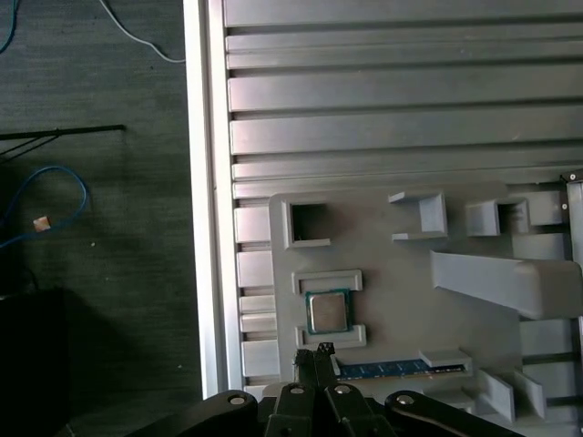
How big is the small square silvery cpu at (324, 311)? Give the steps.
True size ≈ 3.6 cm
Endpoints: (307, 313), (349, 310)
Size in the image = √((349 − 307)² + (313 − 310)²) = 42 px
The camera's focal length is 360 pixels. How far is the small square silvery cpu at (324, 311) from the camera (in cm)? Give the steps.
Distance = focal length × true size / size in the image = 360 × 3.6 / 42 = 30.9 cm
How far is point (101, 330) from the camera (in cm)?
115.4
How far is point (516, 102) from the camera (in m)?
0.34
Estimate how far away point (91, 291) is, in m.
1.16
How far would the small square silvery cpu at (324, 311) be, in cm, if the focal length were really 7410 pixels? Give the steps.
Distance = focal length × true size / size in the image = 7410 × 3.6 / 42 = 635.1 cm
